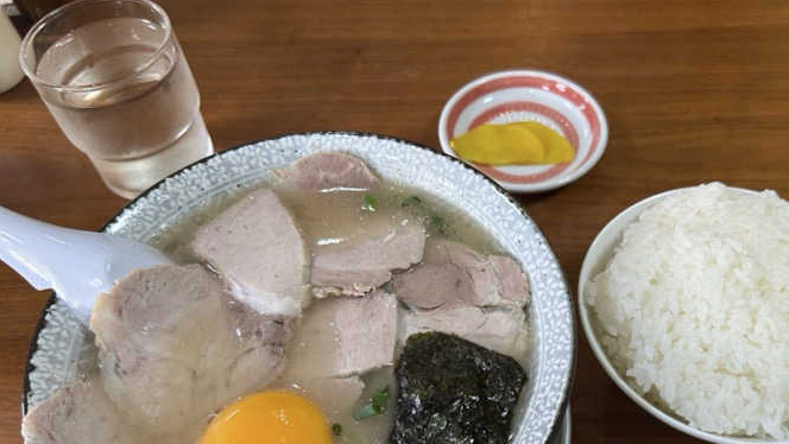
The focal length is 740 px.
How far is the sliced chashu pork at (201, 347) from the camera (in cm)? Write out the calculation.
Edges: (91, 329), (289, 329)
Physical size: about 7.5 cm
Size in pixels = 289 - 91 = 198 px
Distance from the camera = focal length * physical size / size in pixels = 740 * 7.5 / 198 = 28.0 cm
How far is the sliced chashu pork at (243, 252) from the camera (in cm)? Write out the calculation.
Edges: (223, 210), (300, 314)
Physical size: about 5.4 cm
Size in pixels = sqrt((300 - 223)^2 + (314 - 210)^2) = 129 px
Distance from the camera = focal length * physical size / size in pixels = 740 * 5.4 / 129 = 31.0 cm
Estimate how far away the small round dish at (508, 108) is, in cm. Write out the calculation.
Edges: (437, 131), (609, 131)
Physical size: about 9.8 cm
Size in pixels = 609 - 437 = 172 px
Distance from the camera = focal length * physical size / size in pixels = 740 * 9.8 / 172 = 42.2 cm
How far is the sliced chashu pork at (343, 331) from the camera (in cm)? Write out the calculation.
Edges: (294, 338), (397, 338)
Physical size: about 4.1 cm
Size in pixels = 397 - 294 = 103 px
Distance from the camera = focal length * physical size / size in pixels = 740 * 4.1 / 103 = 29.5 cm
